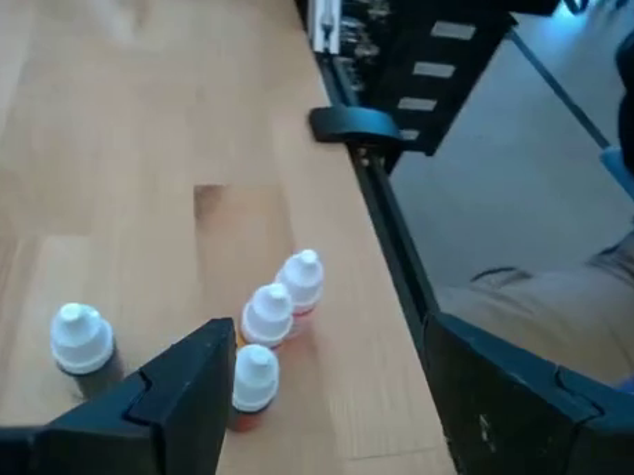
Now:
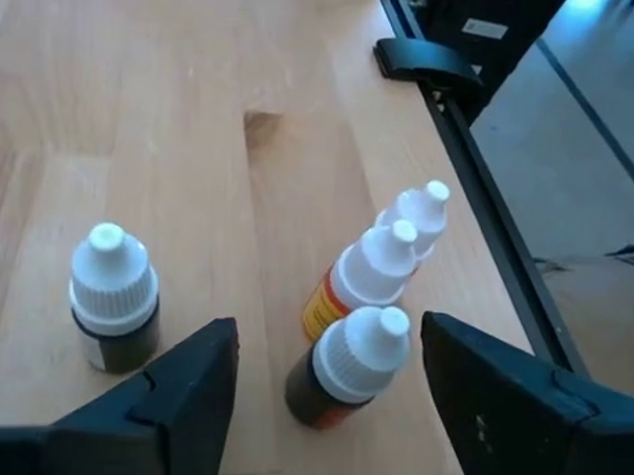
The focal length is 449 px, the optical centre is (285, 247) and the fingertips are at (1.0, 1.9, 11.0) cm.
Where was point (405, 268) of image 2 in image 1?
[282, 315]
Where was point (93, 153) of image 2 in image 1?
[75, 233]
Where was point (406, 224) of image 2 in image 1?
[279, 285]
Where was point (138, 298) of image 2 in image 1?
[98, 348]
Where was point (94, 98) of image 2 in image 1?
[76, 187]
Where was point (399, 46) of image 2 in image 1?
[330, 114]
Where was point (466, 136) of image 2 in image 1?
[383, 183]
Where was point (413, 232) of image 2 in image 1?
[285, 290]
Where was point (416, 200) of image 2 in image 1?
[294, 265]
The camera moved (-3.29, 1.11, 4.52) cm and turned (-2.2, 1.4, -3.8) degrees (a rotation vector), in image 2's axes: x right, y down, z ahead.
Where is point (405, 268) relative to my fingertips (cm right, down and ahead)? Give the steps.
In image 1: (282, 315)
Lens distortion: small
Without the rotation = (282, 315) rotated by (2.2, -1.4, 3.8) degrees = (267, 297)
Shift in x = 267 - 405 = -138 px
Pixels from centre = 267 - 285 = -18 px
Depth = (focal length × move right - pixels from centre × move ahead) / shift = (449 × (-3.29) - (-18) × 4.52) / (-138) = (-1477.21 - (-81.36)) / (-138) = -1395.85 / (-138) = 10.1 cm
Right of the camera = (x - centre x) × depth / focal length = (405 - 285) × 10.1 / 449 = 2.7 cm
Down from the camera = (y - centre y) × depth / focal length = (268 - 247) × 10.1 / 449 = 0.5 cm
From the fingertips = (right, down, depth) - fingertips = (2.7, 0.5, 10.1) - (1.0, 1.9, 11.0) = (1.7, -1.4, -0.9) cm
Would the fingertips close on that exact spot? maybe
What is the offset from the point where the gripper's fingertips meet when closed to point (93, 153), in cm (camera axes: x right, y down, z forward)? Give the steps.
In image 1: (75, 233)
Lens distortion: small
Without the rotation = (75, 233) rotated by (2.2, -1.4, 3.8) degrees = (63, 201)
Shift in y = 201 - 153 = 48 px
Pixels from centre = 201 - 247 = -46 px
Depth = (focal length × move down - pixels from centre × move ahead) / shift = (449 × 1.11 - (-46) × 4.52) / 48 = (498.39 - (-207.92)) / 48 = 706.31 / 48 = 14.7 cm
Right of the camera = (x - centre x) × depth / focal length = (93 - 285) × 14.7 / 449 = -6.3 cm
Down from the camera = (y - centre y) × depth / focal length = (153 - 247) × 14.7 / 449 = -3.1 cm
From the fingertips = (right, down, depth) - fingertips = (-6.3, -3.1, 14.7) - (1.0, 1.9, 11.0) = (-7.3, -5.0, 3.7) cm
Would the fingertips close on that exact spot? no
